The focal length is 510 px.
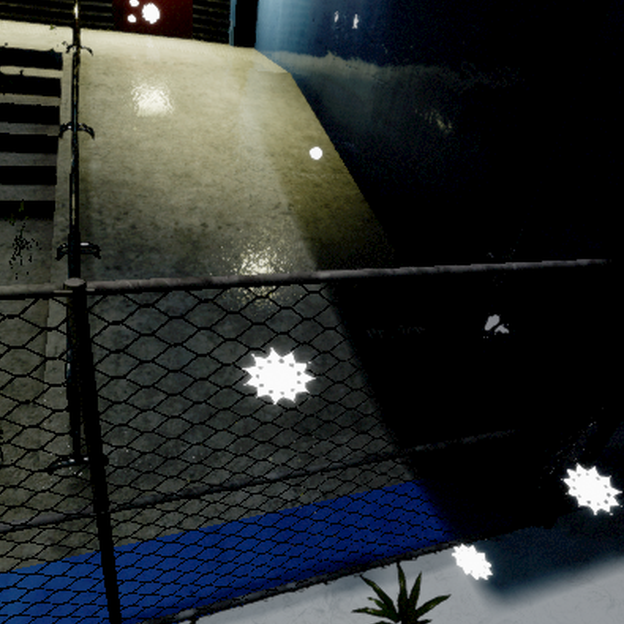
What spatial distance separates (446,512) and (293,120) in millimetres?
5786

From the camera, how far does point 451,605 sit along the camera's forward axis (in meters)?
3.01

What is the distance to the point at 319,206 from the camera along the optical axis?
19.6ft

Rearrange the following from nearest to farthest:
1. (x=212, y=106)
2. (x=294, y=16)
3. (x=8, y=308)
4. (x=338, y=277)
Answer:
1. (x=338, y=277)
2. (x=8, y=308)
3. (x=212, y=106)
4. (x=294, y=16)

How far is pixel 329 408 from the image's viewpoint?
13.4 feet

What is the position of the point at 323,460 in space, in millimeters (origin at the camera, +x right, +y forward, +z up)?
(78, 3717, -1065)

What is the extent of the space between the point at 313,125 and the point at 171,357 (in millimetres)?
4674

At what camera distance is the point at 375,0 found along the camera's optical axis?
18.6 ft

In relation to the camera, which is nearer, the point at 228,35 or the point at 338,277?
the point at 338,277

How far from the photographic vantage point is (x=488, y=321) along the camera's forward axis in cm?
362

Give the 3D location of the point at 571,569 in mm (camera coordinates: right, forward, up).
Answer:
(1655, 3313, -1635)

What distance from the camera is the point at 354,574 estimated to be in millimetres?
3077

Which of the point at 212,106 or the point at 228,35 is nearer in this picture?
the point at 212,106

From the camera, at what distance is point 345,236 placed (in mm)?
5681

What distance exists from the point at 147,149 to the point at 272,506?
14.9 ft

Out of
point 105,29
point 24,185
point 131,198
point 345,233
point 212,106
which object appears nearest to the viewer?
point 131,198

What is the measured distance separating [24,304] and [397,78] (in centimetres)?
441

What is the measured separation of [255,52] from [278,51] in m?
1.23

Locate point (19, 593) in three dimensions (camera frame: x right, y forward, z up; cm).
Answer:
(-154, 271, -147)

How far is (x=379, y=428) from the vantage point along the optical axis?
4053 mm

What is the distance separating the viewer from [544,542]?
344 cm

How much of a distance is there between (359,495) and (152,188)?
12.8 ft

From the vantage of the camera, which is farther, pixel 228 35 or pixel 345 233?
pixel 228 35
